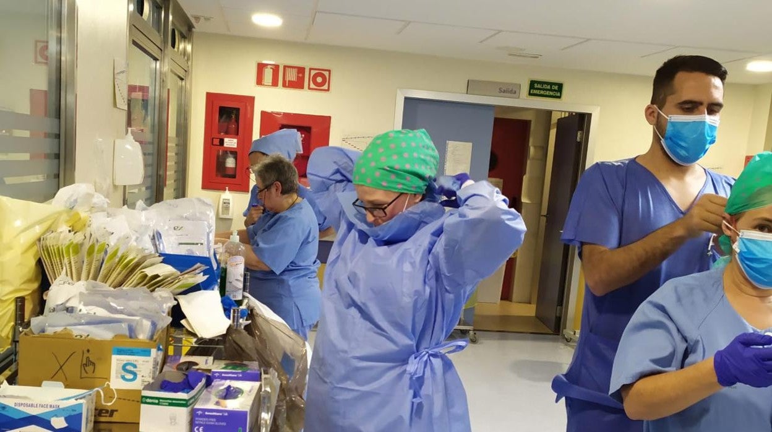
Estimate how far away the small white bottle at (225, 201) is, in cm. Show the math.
Opposite edges: (226, 187), (226, 219)
Physical size ≈ 25.2 cm
Size in pixels = 219 - 187 = 32 px
Focal length ≈ 550 px
Depth = focal length × physical size / size in pixels = 550 × 25.2 / 32 = 433.1 cm
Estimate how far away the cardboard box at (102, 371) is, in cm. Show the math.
Opposite edges: (17, 369), (161, 369)
Physical size ≈ 28.8 cm
Size in pixels = 161 - 17 = 144 px
Depth = focal length × physical size / size in pixels = 550 × 28.8 / 144 = 110.0 cm
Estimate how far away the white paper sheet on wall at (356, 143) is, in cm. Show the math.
Opposite edges: (341, 137), (374, 137)
Physical size ≈ 26.4 cm
Size in pixels = 374 - 341 = 33 px
Depth = focal length × physical size / size in pixels = 550 × 26.4 / 33 = 440.0 cm
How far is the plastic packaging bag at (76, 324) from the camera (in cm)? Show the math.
Opposite edges: (30, 321), (132, 329)
Physical size ≈ 20.7 cm
Size in pixels = √((132 - 30)² + (329 - 321)²) = 102 px
Depth = focal length × physical size / size in pixels = 550 × 20.7 / 102 = 111.6 cm
